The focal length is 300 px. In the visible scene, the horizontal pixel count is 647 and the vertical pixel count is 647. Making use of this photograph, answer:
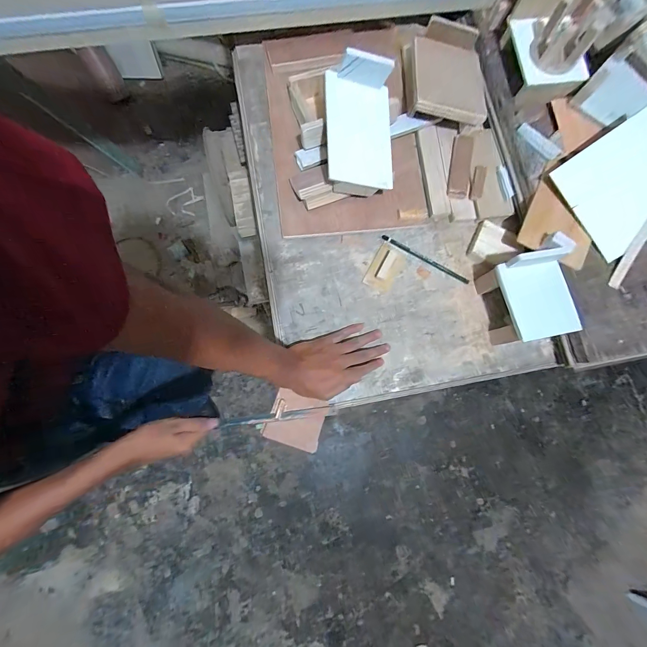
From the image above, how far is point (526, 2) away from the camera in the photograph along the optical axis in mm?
453

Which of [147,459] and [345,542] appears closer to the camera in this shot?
[147,459]

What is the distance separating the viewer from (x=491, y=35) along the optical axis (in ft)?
1.708

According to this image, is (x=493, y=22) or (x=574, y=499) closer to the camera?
(x=493, y=22)

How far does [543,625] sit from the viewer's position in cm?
112.2

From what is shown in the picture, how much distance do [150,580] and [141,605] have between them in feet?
0.316

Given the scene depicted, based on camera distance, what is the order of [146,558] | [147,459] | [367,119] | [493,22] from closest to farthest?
[147,459], [367,119], [493,22], [146,558]

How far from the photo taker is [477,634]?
43.43 inches

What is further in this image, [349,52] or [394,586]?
[394,586]

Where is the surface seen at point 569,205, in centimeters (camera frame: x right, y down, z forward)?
(37.7, -18.0, 46.0)

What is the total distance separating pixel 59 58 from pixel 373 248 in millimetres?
1894

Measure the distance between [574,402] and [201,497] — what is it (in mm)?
1587

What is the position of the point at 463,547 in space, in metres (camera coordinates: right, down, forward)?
(0.541, 0.864, 1.161)

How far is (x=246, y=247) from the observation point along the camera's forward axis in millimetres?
1243

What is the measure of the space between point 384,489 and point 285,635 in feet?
2.030

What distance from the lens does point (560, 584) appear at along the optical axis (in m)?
1.139

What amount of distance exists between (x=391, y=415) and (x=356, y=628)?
2.528ft

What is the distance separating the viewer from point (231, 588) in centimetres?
112.5

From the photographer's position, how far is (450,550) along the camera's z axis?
1157 mm

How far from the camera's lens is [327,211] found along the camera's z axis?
505 mm

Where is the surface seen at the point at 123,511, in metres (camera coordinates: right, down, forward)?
(-0.777, 0.728, 1.163)

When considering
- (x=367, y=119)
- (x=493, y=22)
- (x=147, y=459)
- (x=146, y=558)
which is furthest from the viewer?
(x=146, y=558)

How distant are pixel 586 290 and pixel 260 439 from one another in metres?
1.124
